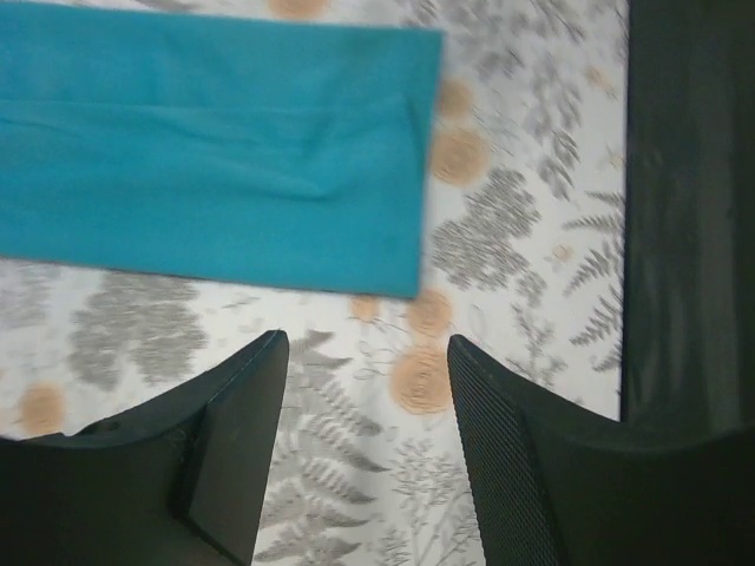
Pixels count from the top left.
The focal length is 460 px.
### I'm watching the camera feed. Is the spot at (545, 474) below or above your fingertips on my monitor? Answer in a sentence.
The spot at (545, 474) appears below the fingertips in the picture.

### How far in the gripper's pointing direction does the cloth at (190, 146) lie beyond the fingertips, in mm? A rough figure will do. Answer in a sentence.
The approach-axis offset between the TCP and the cloth at (190, 146) is 191 millimetres.

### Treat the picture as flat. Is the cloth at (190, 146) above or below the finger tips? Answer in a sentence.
In the picture, the cloth at (190, 146) is above the finger tips.

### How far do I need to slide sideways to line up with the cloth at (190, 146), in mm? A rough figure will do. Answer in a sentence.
The sideways correction needed to align the end effector with the cloth at (190, 146) is 121 millimetres to the left.

